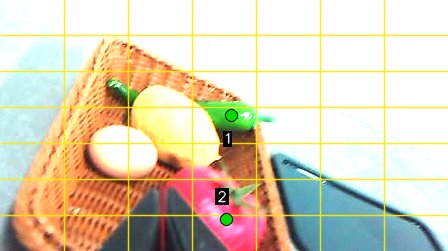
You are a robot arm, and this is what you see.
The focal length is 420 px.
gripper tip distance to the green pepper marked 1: 13 inches
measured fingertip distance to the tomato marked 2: 7 inches
